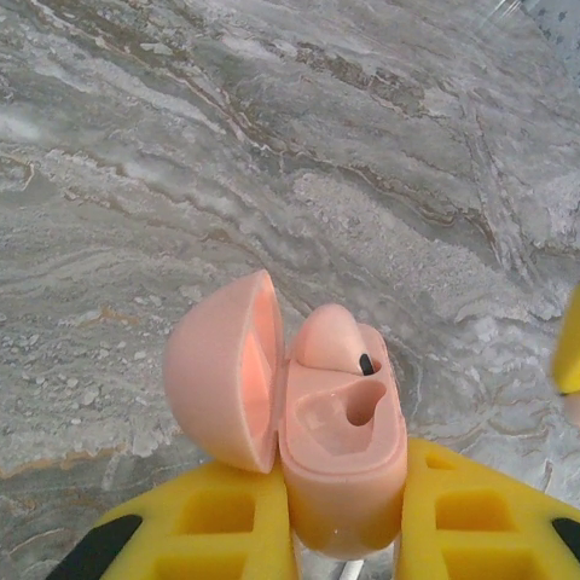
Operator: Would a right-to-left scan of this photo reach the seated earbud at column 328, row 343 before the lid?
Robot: Yes.
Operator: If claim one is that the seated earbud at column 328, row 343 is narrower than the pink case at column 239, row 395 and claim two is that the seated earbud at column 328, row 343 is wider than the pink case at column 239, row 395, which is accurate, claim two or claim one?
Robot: Claim one.
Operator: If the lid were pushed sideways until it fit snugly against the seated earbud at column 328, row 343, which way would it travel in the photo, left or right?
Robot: Right.
